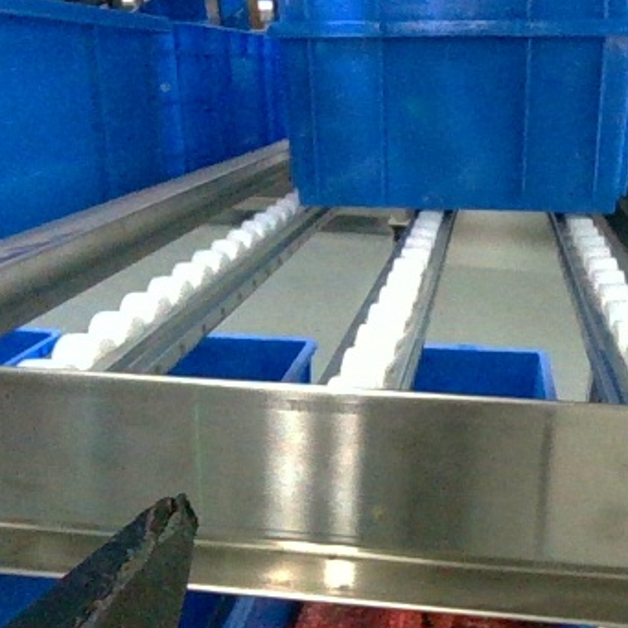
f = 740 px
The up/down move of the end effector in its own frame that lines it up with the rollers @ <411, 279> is 5.4 inches down.
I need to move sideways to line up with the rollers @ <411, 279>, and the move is 0.9 inches left.
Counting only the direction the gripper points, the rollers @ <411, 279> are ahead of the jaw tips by 15.6 inches.
